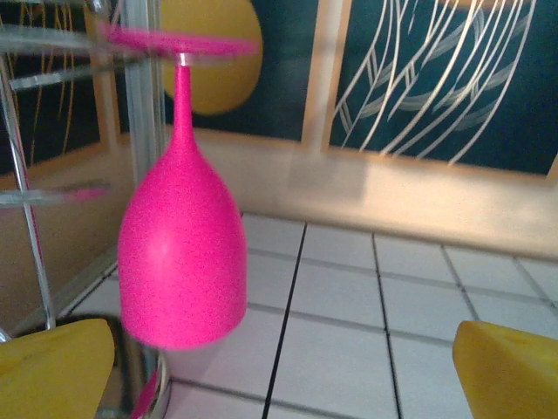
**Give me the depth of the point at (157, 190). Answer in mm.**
177 millimetres

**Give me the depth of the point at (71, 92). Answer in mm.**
395 millimetres

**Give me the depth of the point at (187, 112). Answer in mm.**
172 millimetres

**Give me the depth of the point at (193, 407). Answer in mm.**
251 millimetres

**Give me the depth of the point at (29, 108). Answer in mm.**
344 millimetres

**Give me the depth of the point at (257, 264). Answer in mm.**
422 millimetres

